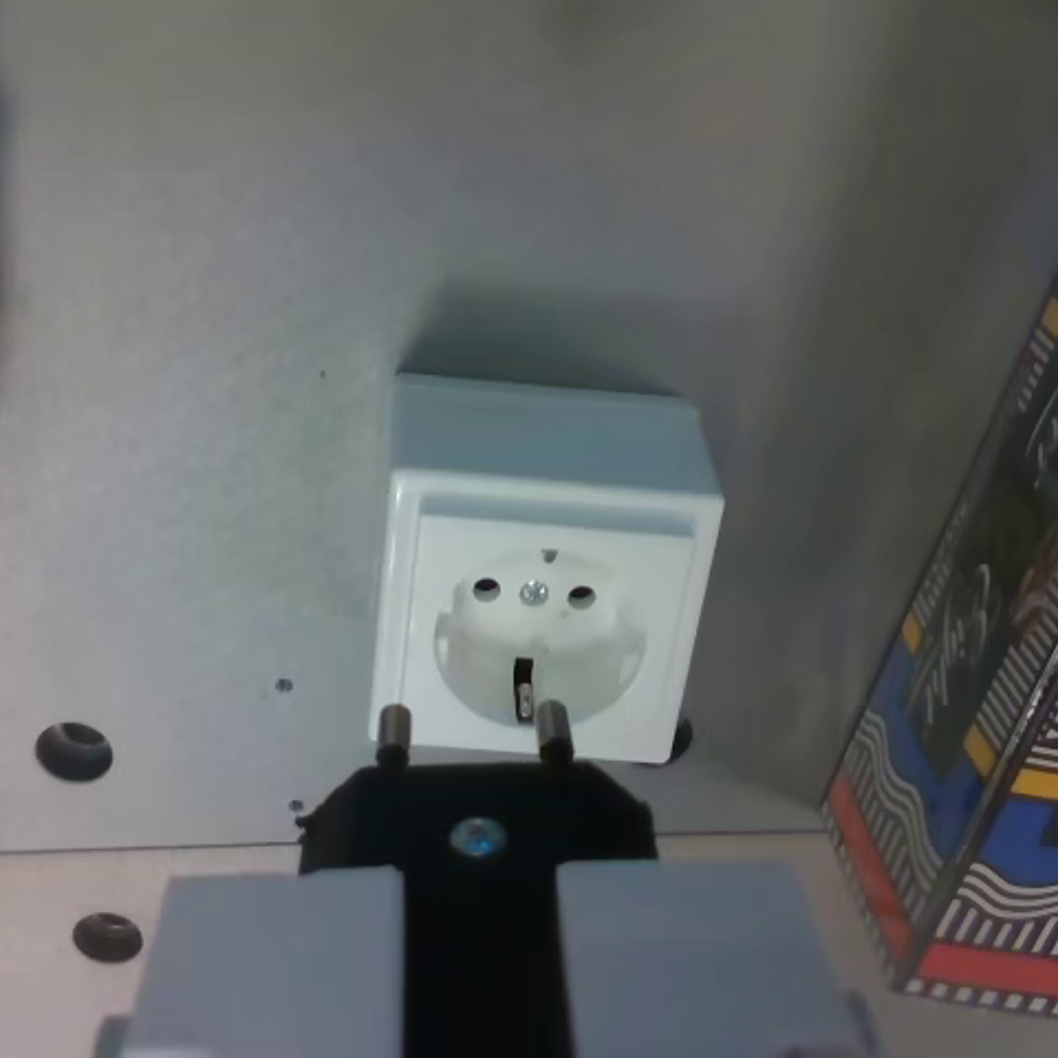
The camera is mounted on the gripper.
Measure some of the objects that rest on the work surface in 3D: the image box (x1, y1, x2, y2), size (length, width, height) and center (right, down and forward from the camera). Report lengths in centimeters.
white power socket: [370, 375, 723, 763]; [6.1, 6.0, 5.0]; [0.0, 0.6, 26.9] cm

